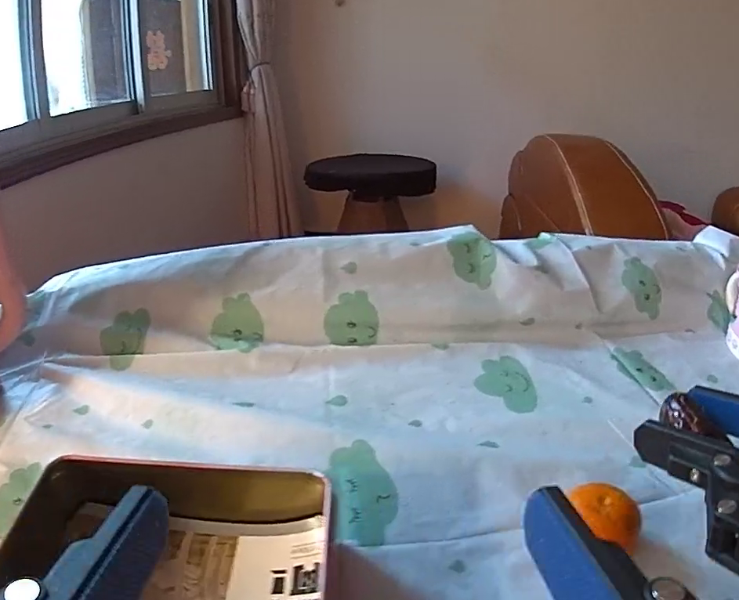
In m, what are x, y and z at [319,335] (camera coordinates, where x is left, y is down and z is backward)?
(0.040, 0.028, -0.380)

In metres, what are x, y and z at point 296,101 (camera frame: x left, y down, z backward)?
(0.375, -1.078, -2.407)

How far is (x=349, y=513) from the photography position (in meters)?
0.230

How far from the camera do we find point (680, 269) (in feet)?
1.417

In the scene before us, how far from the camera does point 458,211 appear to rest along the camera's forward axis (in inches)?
98.79

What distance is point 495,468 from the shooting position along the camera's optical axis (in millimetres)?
254

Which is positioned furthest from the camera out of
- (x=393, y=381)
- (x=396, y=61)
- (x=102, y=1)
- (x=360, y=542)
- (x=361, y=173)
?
(x=396, y=61)

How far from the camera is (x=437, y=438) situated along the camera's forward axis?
0.283 meters

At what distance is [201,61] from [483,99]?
1382mm

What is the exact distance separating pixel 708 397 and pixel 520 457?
124 mm

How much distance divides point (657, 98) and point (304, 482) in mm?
2643

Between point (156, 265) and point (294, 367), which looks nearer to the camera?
point (294, 367)

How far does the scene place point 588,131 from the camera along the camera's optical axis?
2.190m

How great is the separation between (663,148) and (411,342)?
8.103 ft

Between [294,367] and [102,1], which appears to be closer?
[294,367]

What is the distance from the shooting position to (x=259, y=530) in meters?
0.214

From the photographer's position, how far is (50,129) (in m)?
1.133
